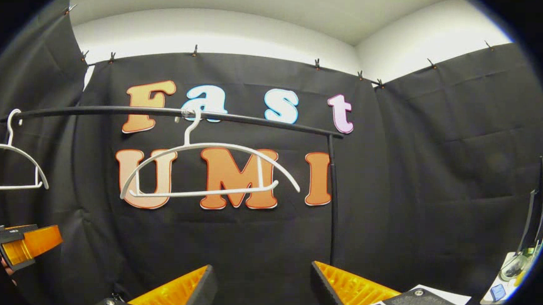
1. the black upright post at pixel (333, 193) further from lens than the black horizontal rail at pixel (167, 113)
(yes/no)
Yes
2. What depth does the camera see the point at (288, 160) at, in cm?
107.8 centimetres
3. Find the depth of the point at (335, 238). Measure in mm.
553 millimetres
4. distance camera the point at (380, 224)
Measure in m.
1.202 metres
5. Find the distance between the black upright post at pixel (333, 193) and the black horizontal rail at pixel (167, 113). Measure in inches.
20.8 inches
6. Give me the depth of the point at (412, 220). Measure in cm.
107.2 centimetres
